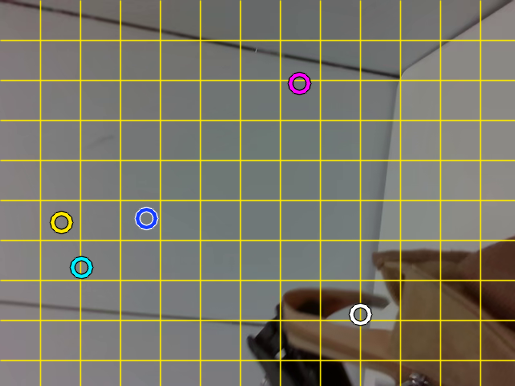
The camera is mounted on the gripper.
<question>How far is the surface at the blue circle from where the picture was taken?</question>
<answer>0.690 m.</answer>
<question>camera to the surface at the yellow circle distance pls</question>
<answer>0.667 m.</answer>
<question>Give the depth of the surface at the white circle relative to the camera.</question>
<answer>0.749 m.</answer>
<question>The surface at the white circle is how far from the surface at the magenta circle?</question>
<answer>0.366 m.</answer>
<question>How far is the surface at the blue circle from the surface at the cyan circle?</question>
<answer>0.108 m.</answer>
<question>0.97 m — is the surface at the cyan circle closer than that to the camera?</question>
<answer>Yep.</answer>
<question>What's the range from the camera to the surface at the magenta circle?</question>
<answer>0.742 m.</answer>
